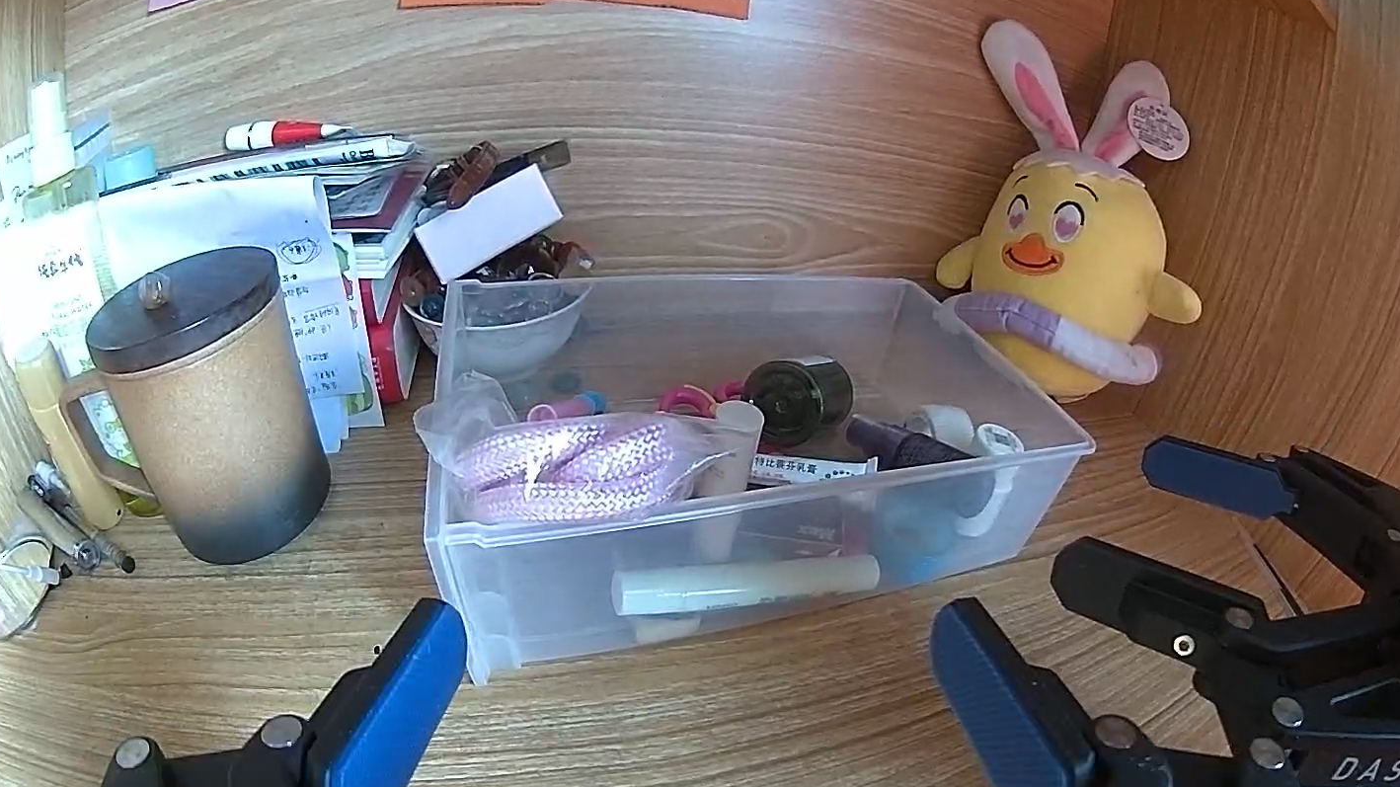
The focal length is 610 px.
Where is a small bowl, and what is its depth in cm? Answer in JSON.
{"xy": [515, 336], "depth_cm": 28.7}
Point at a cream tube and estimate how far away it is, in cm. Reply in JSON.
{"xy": [750, 586], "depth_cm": 20.4}
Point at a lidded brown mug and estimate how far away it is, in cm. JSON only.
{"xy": [207, 403], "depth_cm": 16.2}
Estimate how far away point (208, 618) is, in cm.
18.1
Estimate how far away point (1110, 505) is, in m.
0.31
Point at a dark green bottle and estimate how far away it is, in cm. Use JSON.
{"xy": [800, 393], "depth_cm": 26.7}
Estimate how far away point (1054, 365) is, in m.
0.34
